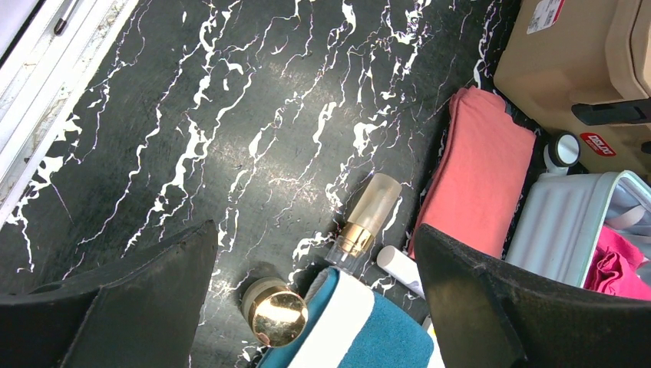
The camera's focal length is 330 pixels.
the pink cloth at (477, 180) less than 70 centimetres from the end effector fingertips
Options: Yes | No
Yes
left or right of the gripper, the perfume bottle?
Options: left | right
right
Along the approach vector, what's the offset from the TCP to the perfume bottle?
Options: 3.2 centimetres | 12.9 centimetres | 8.1 centimetres | 5.1 centimetres
12.9 centimetres
